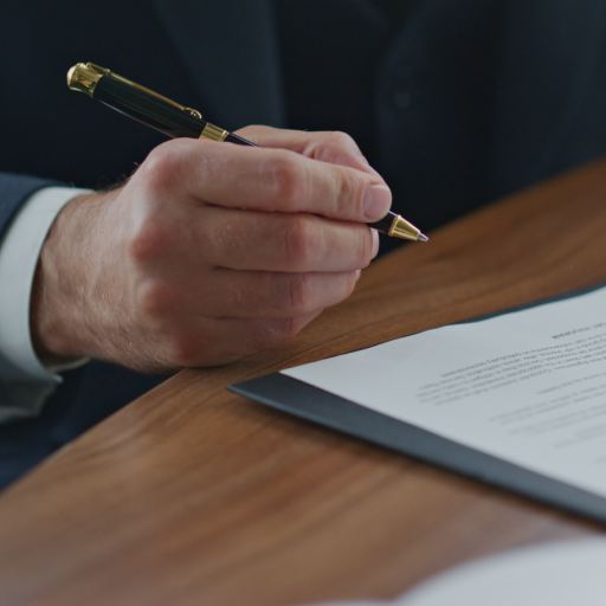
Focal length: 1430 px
To pick up the pen, how wide is it across? Report lengths in metres.
about 0.010m

Length of the pen clip (longest side)? Report lengths in metres.
about 0.047m

Distance of the pen from the lens? Report lengths in metres.
about 0.490m

Report the longest visible dimension of the pen. Report lengths in metres.
about 0.134m

